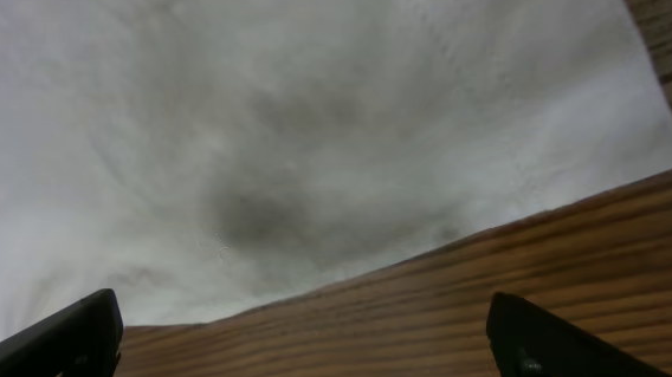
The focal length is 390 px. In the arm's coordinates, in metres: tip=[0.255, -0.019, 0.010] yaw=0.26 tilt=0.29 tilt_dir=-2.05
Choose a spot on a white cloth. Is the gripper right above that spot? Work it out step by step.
White cloth: at (238, 127)
Spot straight below the gripper: (328, 240)
Offset right in the image: about -0.023 m
Offset up in the image: about 0.036 m
Image right, in the arm's axes = (cos(yaw), sin(yaw)) = (cos(0.26), sin(0.26)) = (0.966, 0.257)
Image up, in the arm's axes = (-sin(yaw), cos(yaw)) = (-0.257, 0.966)
Move = offset right * image right + offset up * image up = -0.023 * (0.966, 0.257) + 0.036 * (-0.257, 0.966) = (-0.031, 0.029) m
New position = tip + move = (0.255, -0.019) + (-0.031, 0.029) = (0.224, 0.010) m
Length of the move = sqrt((-0.031)^2 + 0.029^2) = 0.042 m
Lined up (within 0.02 m)? 0.042 >= 0.02, so no
